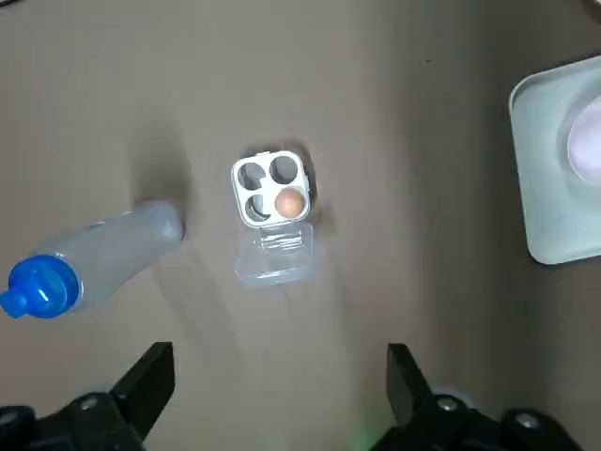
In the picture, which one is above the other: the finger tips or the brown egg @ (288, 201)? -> The brown egg @ (288, 201) appears above the finger tips in the picture.
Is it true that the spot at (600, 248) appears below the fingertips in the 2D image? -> No.
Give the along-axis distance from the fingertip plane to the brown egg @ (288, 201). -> 0.349 m along the approach axis.
